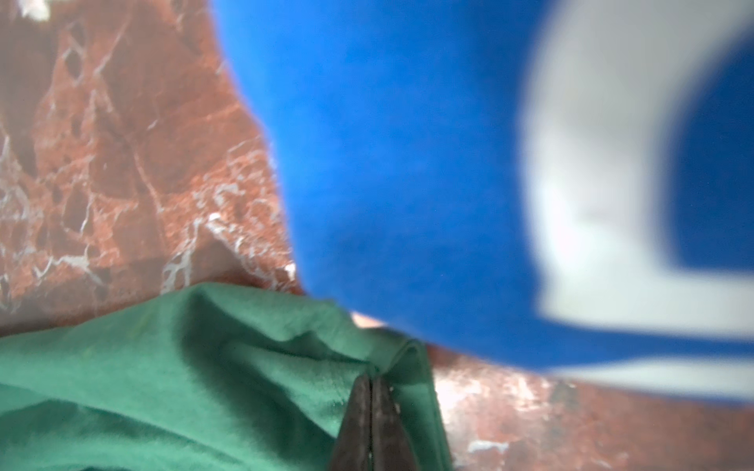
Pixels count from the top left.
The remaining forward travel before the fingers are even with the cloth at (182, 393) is 0.4 inches.
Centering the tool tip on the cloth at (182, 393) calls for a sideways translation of 3.0 inches to the left.
